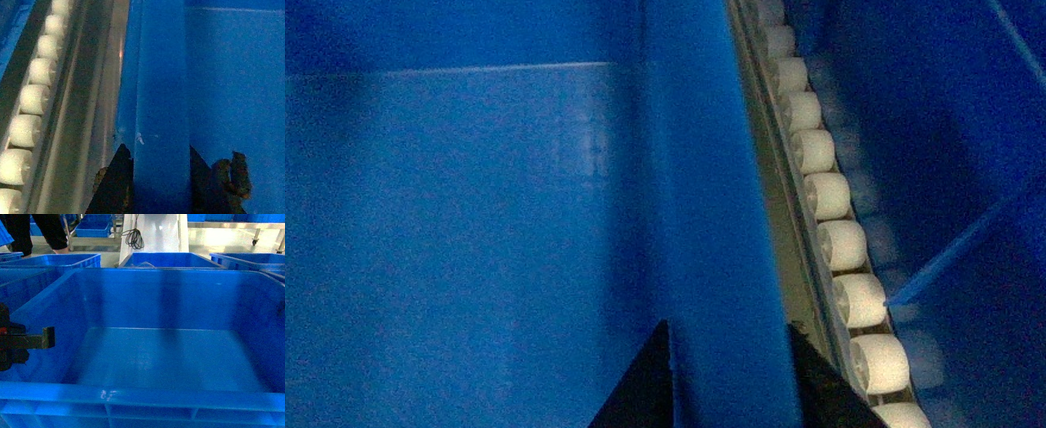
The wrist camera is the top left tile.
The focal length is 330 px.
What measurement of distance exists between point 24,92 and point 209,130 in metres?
0.192

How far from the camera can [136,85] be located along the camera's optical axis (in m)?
0.103

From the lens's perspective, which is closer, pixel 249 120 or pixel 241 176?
pixel 241 176

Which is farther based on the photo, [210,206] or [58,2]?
[58,2]

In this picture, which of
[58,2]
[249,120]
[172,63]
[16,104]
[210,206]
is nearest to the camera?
[210,206]

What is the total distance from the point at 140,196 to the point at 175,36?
51mm

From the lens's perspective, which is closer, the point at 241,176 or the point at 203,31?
the point at 241,176

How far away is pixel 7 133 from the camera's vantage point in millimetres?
313

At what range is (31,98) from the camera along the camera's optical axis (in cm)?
33.3

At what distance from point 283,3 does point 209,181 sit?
0.935 ft

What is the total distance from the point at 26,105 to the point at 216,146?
0.192 metres

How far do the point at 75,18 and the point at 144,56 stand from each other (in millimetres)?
359

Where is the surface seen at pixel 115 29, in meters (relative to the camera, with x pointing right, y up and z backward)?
(-0.027, 0.079, -0.325)

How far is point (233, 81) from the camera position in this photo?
0.946 feet

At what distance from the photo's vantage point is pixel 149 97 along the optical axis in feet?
0.298

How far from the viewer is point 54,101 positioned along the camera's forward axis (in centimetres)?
34.6

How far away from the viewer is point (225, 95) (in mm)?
284

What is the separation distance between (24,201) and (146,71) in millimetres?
232

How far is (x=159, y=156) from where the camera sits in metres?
0.082

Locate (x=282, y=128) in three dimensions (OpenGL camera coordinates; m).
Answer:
(0.113, -0.017, -0.270)

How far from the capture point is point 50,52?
378 millimetres

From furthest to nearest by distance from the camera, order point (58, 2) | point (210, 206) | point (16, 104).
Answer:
1. point (58, 2)
2. point (16, 104)
3. point (210, 206)

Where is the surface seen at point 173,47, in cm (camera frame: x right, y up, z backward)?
(1.0, 1.8, -10.1)
